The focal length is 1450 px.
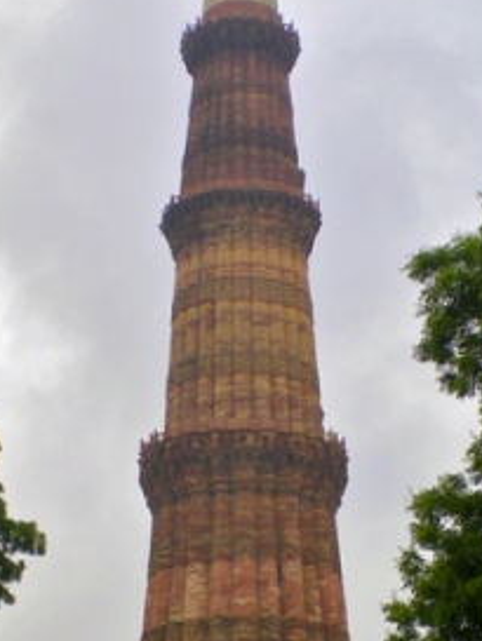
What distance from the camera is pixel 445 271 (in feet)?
49.3

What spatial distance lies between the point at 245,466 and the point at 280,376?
2.66 metres

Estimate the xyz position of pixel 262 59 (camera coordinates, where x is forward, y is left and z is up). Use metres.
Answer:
(41.86, -0.60, 7.36)

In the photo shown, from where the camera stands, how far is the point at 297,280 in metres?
38.9

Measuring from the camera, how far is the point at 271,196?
39244 mm

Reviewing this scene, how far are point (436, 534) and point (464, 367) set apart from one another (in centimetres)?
173

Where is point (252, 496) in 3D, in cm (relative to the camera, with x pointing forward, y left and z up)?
(3563, -29, -436)

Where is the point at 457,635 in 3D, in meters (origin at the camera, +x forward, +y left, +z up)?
(14.16, -2.15, -3.12)

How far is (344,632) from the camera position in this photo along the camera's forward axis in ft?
116

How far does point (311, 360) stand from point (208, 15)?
11083 millimetres

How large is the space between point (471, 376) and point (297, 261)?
24887 mm

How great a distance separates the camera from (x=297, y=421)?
1451 inches

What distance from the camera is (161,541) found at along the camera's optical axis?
119 ft

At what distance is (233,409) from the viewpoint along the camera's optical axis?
120 ft

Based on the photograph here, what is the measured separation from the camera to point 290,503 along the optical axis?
118 feet

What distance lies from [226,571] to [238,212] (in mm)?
9969

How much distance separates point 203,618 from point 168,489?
3.64 m

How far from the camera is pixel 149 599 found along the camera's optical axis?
36.0 meters
